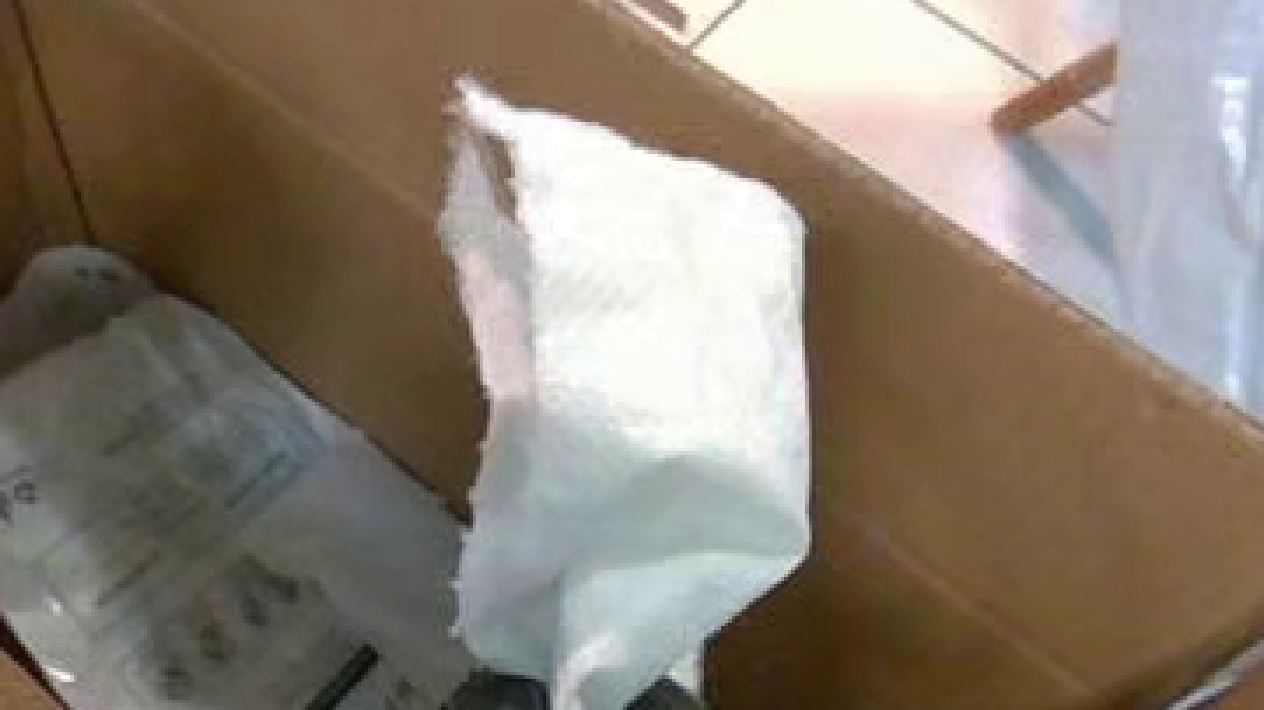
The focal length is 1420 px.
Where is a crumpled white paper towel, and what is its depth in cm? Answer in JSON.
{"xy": [624, 424], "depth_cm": 8.7}
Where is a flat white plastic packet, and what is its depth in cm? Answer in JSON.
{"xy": [183, 585], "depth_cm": 49.1}
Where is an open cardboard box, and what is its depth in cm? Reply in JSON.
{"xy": [197, 134], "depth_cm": 45.8}
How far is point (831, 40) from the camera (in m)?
0.875
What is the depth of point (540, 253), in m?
0.089
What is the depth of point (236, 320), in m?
0.557
